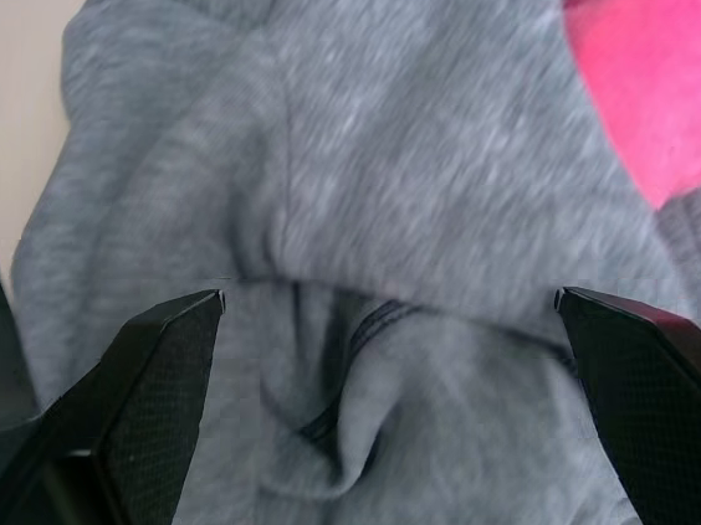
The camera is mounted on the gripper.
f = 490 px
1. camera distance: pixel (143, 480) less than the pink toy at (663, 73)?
Yes.
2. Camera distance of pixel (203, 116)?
~4.3 inches.
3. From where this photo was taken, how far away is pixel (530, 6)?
~4.2 inches.
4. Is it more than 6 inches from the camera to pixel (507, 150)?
No.
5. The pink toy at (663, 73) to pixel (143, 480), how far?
~5.4 inches.
